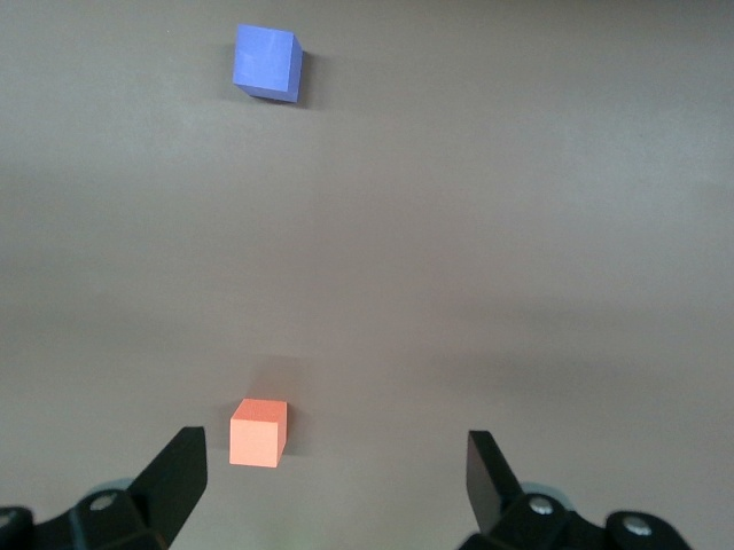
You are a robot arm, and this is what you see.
Does the blue block at 268,54 fall outside a 100 cm radius around the gripper's fingertips?
nope

Horizontally speaking, would a leftward step take the gripper away from the orange block at 258,423?
nope

Determine whether a 30 cm forward translation of the gripper leaves the fingertips short of the point level with the orange block at 258,423.
yep

Is the blue block at 268,54 down or up from the orange block at 258,423, going by the image?
up

